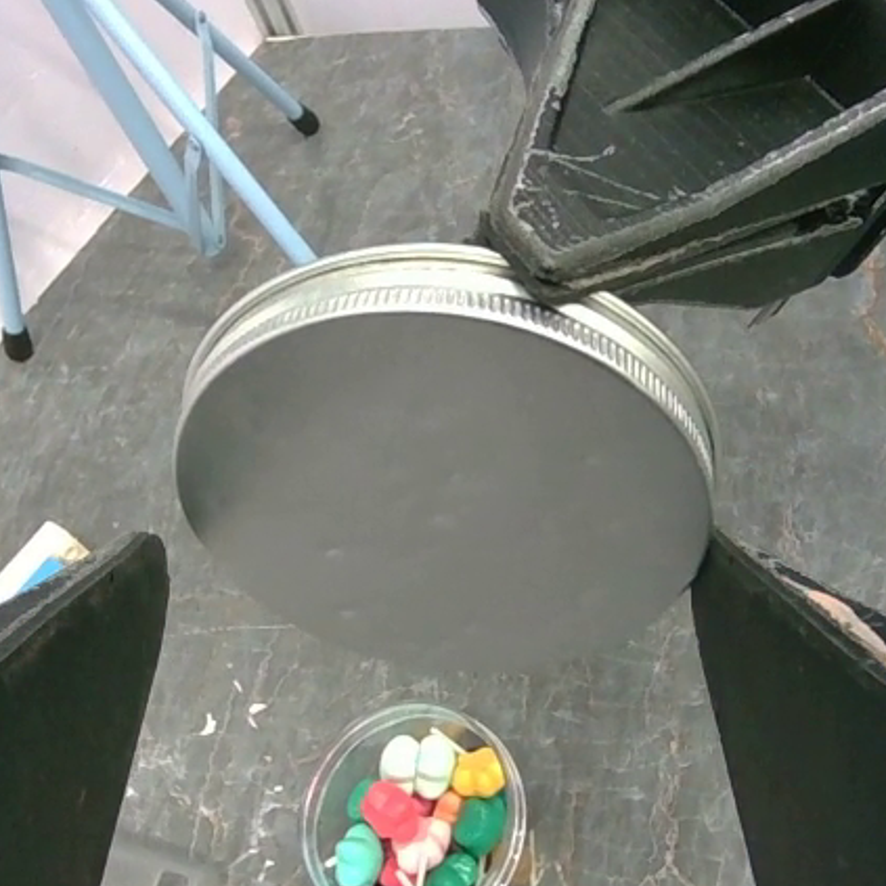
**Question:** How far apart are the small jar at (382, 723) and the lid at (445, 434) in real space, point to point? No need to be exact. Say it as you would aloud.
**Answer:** Twenty-eight centimetres

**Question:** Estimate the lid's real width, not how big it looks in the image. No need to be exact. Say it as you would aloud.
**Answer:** Eight centimetres

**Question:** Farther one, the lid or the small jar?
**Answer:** The small jar

